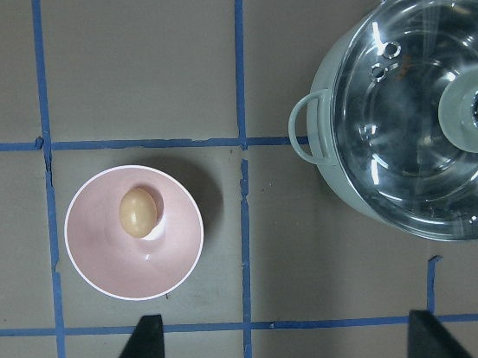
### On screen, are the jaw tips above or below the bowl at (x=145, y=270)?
below

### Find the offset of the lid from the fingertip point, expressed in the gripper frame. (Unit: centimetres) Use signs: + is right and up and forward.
+16.0, +6.3, +30.6

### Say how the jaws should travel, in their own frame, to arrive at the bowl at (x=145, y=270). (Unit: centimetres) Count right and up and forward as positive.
-14.0, -8.4, +30.5

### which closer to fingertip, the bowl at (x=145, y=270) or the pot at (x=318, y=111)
pot

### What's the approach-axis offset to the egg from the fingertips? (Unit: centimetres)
29.9

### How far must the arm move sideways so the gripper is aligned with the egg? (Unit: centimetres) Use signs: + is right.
-14.6

